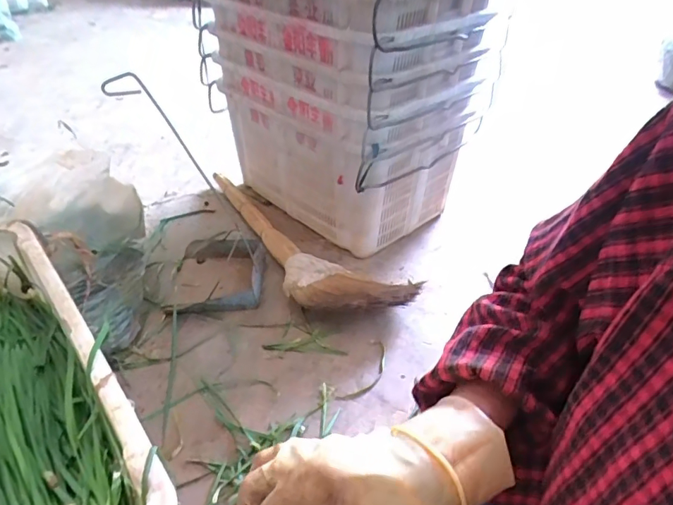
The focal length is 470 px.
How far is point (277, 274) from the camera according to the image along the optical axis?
1138mm

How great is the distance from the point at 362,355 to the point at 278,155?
21.65 inches

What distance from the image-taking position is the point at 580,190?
2.259 m

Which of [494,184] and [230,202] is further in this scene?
[494,184]

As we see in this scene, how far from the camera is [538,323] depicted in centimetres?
33.3

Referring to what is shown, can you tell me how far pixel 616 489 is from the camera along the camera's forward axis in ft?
0.720

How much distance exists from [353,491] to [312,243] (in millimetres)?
1016

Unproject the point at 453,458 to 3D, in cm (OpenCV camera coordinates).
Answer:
(6.6, 11.5, 26.3)

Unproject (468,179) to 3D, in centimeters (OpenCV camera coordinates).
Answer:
(36.7, -20.3, 131.0)

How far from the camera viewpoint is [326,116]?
3.340 ft

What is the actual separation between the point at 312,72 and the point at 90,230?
1.813ft

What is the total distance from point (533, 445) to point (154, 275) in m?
1.026

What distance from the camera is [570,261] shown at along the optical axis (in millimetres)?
296

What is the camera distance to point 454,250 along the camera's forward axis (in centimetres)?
133.5

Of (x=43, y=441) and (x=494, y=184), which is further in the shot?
(x=494, y=184)

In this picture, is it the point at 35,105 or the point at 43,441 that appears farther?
the point at 35,105

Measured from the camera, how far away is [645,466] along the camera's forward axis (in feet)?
0.675

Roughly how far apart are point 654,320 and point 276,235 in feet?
3.477

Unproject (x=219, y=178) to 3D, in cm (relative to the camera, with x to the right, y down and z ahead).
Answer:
(-35.3, -22.4, 141.7)

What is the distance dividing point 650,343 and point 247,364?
2.732 feet

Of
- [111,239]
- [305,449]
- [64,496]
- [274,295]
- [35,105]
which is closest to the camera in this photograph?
[305,449]

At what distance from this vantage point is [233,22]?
110.2 centimetres

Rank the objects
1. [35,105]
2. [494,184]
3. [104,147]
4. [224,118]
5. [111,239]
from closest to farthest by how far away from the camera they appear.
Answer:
[111,239], [224,118], [494,184], [104,147], [35,105]
